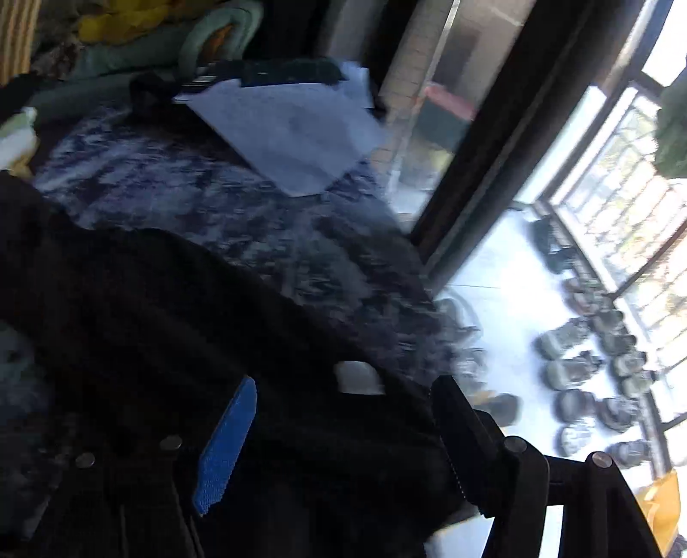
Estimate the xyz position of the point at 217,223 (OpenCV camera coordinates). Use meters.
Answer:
(-0.140, -0.064, 0.273)

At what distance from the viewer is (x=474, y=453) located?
6.3cm

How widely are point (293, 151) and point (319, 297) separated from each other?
0.693 ft

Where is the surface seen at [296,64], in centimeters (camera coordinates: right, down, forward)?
(-6.9, -32.4, 30.6)

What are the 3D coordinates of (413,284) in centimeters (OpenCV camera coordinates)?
(7.8, 0.4, 29.4)

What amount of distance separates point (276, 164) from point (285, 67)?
16.3 centimetres

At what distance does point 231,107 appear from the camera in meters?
0.30

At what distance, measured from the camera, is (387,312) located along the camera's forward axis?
0.878 feet

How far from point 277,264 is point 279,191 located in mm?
116

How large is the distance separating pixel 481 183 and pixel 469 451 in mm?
261

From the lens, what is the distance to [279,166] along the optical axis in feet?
1.10

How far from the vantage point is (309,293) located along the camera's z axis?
26.1 cm

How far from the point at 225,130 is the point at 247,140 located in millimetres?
38

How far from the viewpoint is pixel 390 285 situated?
287 mm

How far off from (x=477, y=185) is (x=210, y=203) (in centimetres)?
30.1

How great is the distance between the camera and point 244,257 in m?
0.26

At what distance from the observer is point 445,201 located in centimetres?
28.5

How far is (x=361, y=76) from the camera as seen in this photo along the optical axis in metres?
0.32
